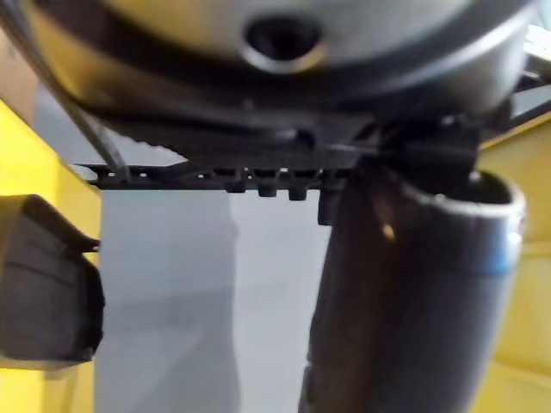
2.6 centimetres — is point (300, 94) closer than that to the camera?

No

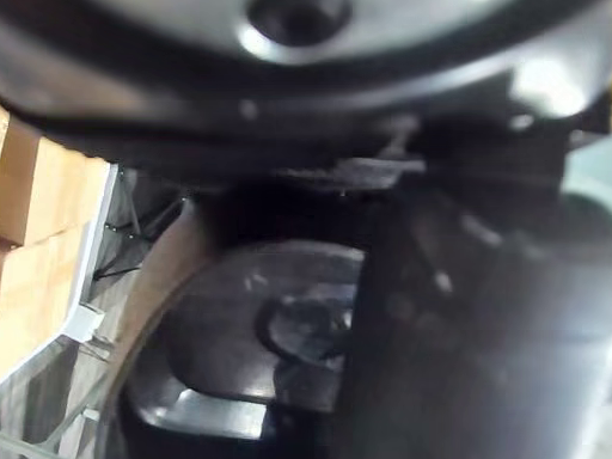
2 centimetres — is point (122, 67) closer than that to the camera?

No

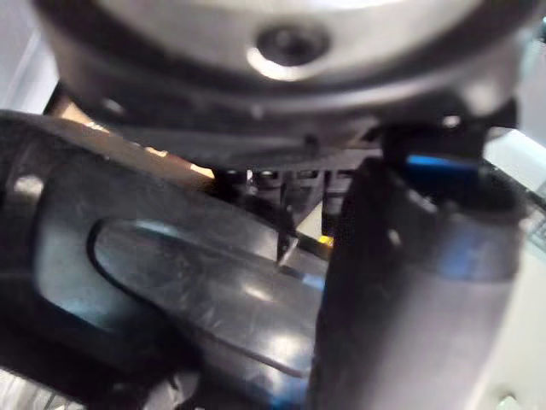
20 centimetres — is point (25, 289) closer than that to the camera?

Yes

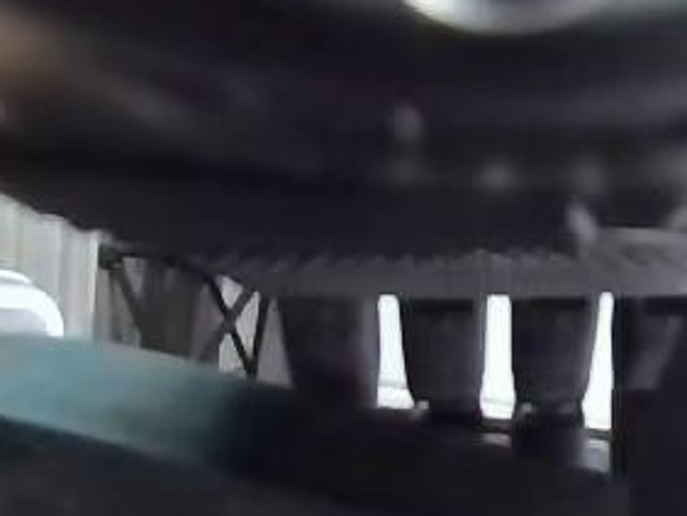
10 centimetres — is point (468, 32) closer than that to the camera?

Yes

